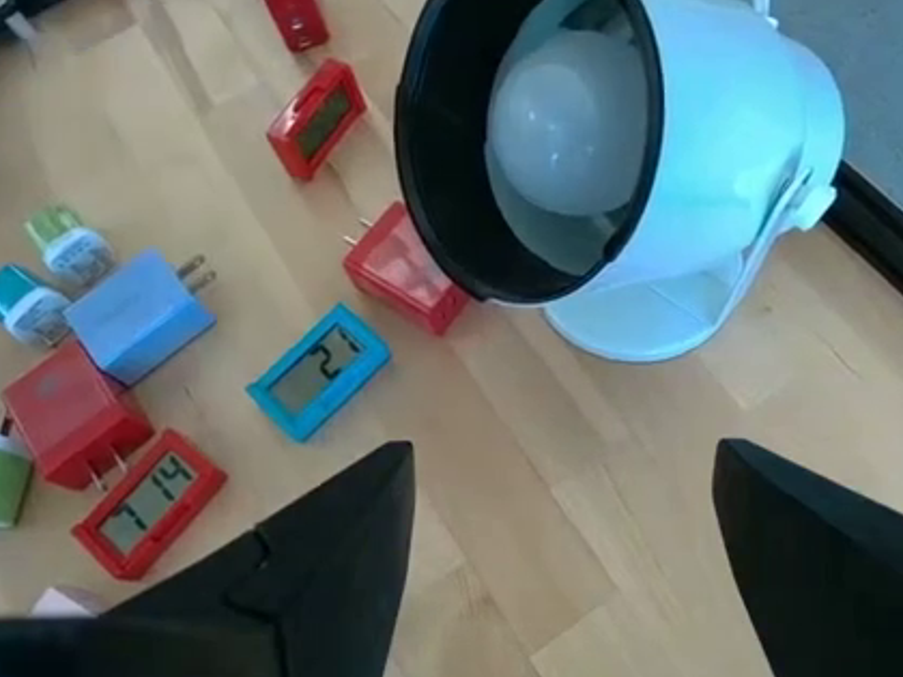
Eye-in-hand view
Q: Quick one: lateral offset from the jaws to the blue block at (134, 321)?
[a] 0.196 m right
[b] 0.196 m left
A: b
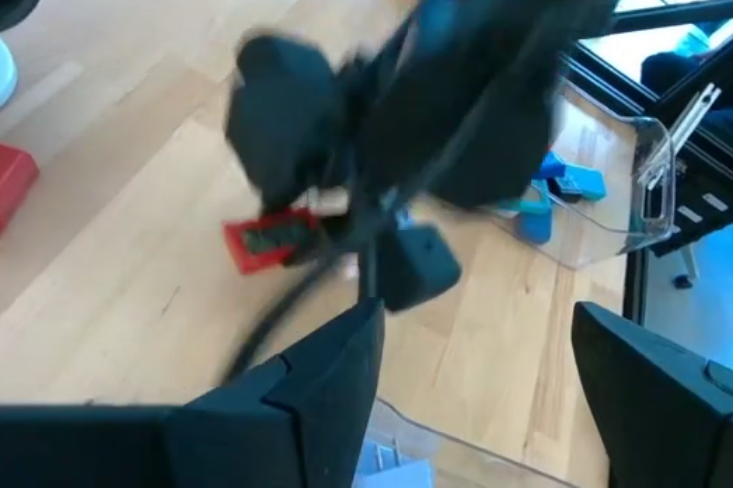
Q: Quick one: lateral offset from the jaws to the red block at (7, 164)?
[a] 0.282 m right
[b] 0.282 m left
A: b
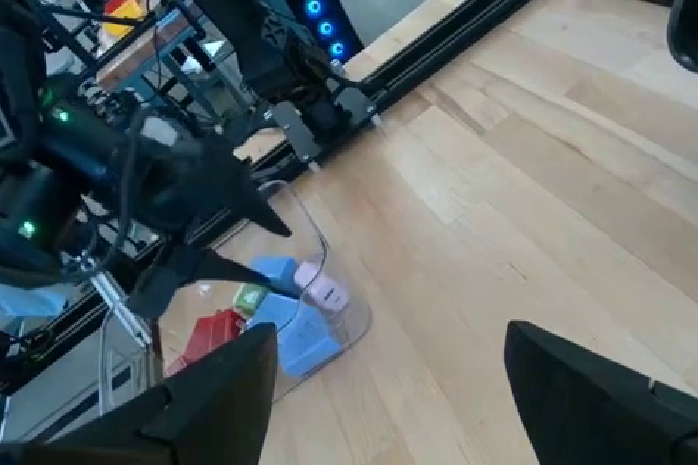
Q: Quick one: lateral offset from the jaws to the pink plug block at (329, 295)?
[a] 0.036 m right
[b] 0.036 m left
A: b
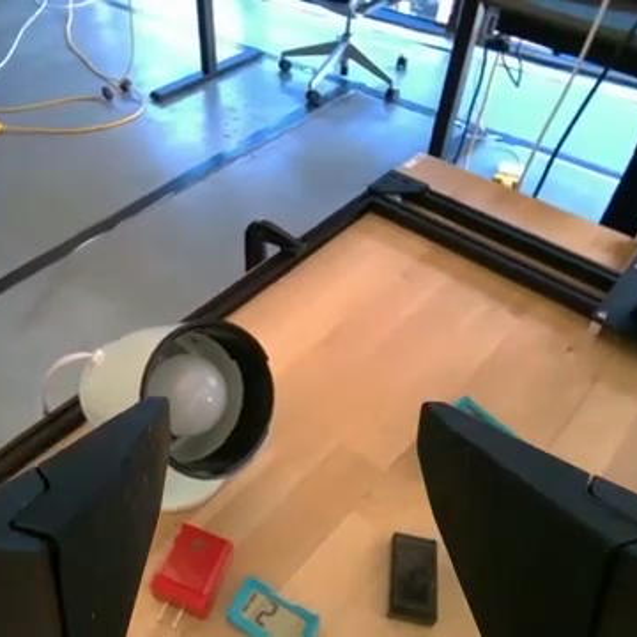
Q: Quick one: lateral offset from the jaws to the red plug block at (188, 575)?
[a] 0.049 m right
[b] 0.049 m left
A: b
